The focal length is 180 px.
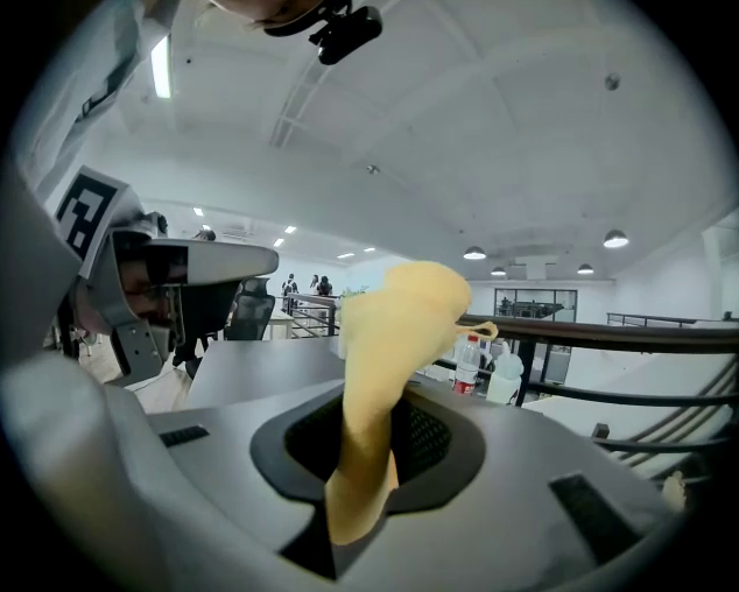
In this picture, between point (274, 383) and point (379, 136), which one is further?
point (379, 136)

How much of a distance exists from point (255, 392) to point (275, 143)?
10.880 feet

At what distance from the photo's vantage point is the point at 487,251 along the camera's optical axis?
5.196 m

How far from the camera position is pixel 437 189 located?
3.241 metres

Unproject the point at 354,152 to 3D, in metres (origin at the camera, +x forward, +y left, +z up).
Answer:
(2.512, 0.252, 2.467)

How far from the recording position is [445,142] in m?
2.087

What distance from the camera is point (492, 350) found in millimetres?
6686

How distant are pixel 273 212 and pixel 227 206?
725 mm

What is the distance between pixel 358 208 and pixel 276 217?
155.3cm

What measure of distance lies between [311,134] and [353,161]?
882 millimetres

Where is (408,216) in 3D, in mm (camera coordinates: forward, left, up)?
(3937, -932, 1906)

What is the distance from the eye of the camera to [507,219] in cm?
359.9

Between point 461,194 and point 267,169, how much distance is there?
3735mm

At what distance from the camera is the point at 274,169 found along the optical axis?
2.265 metres

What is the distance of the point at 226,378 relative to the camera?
18.71 inches

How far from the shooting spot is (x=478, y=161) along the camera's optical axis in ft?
7.428

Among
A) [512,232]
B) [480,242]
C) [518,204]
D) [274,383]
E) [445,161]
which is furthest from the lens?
[480,242]

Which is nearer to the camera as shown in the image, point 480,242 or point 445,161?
point 445,161

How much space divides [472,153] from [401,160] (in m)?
1.221

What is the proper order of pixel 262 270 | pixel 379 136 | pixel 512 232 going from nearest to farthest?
pixel 262 270
pixel 379 136
pixel 512 232

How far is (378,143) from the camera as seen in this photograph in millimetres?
2328

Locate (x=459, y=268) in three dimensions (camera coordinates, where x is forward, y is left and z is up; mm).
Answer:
(5779, -3184, 959)

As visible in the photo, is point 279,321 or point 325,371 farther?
point 279,321
